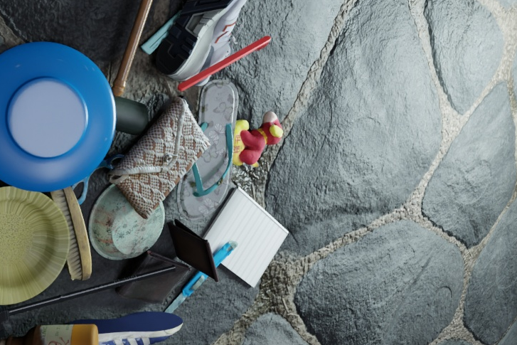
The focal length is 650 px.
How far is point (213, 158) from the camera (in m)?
1.16
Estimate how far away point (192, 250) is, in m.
1.19
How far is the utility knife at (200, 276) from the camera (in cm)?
129.0
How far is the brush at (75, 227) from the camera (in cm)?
105.9
